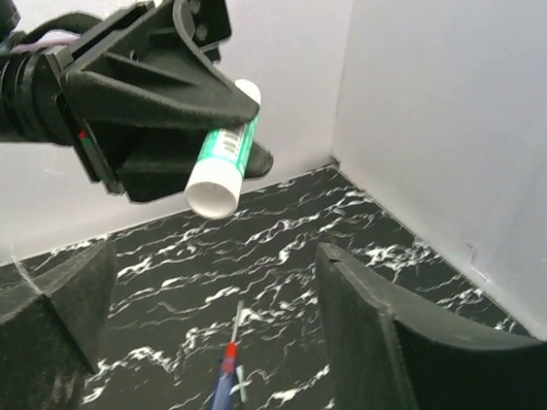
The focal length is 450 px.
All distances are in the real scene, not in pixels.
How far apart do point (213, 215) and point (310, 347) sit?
481mm

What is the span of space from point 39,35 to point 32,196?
510 millimetres

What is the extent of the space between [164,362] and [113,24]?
1.499 ft

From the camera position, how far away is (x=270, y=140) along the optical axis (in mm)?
888

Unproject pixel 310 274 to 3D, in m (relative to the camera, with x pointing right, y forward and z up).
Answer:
(0.056, 0.708, -0.109)

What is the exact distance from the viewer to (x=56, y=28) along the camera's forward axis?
25.7 centimetres

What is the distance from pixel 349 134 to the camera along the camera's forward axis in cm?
92.4

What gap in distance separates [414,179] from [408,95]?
0.483 feet

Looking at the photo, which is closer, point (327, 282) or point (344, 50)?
point (327, 282)

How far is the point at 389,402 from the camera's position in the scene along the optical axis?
0.081m

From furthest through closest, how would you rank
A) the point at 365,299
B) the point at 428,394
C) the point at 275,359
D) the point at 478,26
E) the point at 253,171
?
1. the point at 478,26
2. the point at 275,359
3. the point at 253,171
4. the point at 365,299
5. the point at 428,394

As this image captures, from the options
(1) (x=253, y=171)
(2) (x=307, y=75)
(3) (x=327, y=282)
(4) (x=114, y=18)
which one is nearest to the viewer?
(3) (x=327, y=282)

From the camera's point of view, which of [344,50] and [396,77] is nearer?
[396,77]

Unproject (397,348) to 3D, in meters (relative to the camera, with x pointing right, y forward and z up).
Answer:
(0.020, 0.077, -0.024)

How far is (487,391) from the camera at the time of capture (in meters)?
0.054

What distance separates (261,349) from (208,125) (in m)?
0.473

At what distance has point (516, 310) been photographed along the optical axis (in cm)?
68.0

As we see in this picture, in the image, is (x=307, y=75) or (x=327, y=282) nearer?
(x=327, y=282)

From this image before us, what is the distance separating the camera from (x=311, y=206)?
0.843 m

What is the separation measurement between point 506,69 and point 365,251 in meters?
0.334

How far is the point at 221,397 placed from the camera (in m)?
0.522

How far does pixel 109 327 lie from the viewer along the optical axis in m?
0.601

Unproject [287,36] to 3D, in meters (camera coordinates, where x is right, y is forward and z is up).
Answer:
(0.024, 0.771, 0.291)
